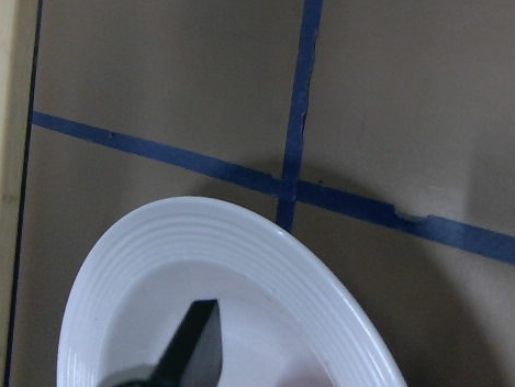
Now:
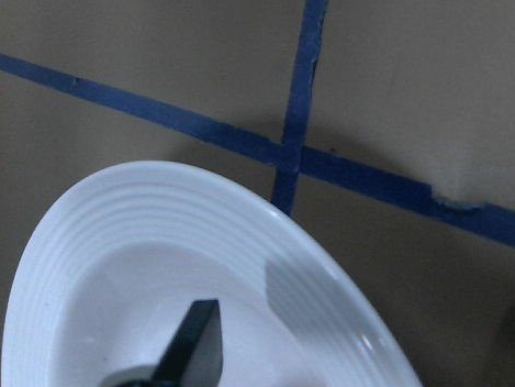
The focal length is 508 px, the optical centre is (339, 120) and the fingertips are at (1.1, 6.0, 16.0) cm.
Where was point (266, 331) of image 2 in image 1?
[277, 328]
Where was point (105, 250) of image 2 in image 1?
[146, 270]
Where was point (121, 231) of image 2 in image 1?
[158, 254]
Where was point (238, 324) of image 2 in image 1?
[255, 325]
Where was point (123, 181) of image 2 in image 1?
[157, 214]
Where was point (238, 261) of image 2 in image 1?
[253, 269]
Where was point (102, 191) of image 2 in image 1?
[141, 223]
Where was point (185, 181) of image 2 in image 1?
[207, 211]
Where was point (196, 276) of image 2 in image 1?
[221, 287]
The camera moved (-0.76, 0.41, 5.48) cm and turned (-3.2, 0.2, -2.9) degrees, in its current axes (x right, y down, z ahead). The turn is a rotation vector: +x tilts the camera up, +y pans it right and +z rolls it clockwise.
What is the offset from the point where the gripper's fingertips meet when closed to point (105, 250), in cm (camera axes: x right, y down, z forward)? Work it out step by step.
Match in image 1: (146, 270)
Lens distortion: small
With the camera's turn undone = (146, 270) rotated by (3.2, -0.2, 2.9) degrees = (140, 230)
Disparity in x = 140 − 105 = 35 px
Pixels from centre = 140 − 339 = -199 px
Depth = (focal length × move right − pixels from centre × move ahead) ÷ disparity = (508 × (-0.76) − (-199) × 5.48) ÷ 35 = (-386.08 − (-1090.52)) ÷ 35 = 704.44 ÷ 35 = 20.1 cm
Right of the camera = (x − centre x) × depth ÷ focal length = (105 − 339) × 20.1 ÷ 508 = -9.3 cm
Down from the camera = (y − centre y) × depth ÷ focal length = (250 − 120) × 20.1 ÷ 508 = 5.1 cm
Offset = (right, down, depth) − fingertips = (-9.3, 5.1, 20.1) − (1.1, 6.0, 16.0) = (-10.4, -0.9, 4.1) cm
Is that point where the fingertips would close? no
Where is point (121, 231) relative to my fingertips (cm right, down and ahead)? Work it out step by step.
Match in image 1: (158, 254)
Lens distortion: small
With the camera's turn undone = (158, 254) rotated by (3.2, -0.2, 2.9) degrees = (153, 215)
Disparity in x = 153 − 121 = 32 px
Pixels from centre = 153 − 339 = -186 px
Depth = (focal length × move right − pixels from centre × move ahead) ÷ disparity = (508 × (-0.76) − (-186) × 5.48) ÷ 32 = (-386.08 − (-1019.28)) ÷ 32 = 633.2 ÷ 32 = 19.8 cm
Right of the camera = (x − centre x) × depth ÷ focal length = (121 − 339) × 19.8 ÷ 508 = -8.5 cm
Down from the camera = (y − centre y) × depth ÷ focal length = (231 − 120) × 19.8 ÷ 508 = 4.3 cm
Offset = (right, down, depth) − fingertips = (-8.5, 4.3, 19.8) − (1.1, 6.0, 16.0) = (-9.6, -1.7, 3.8) cm
Is that point where the fingertips would close? no
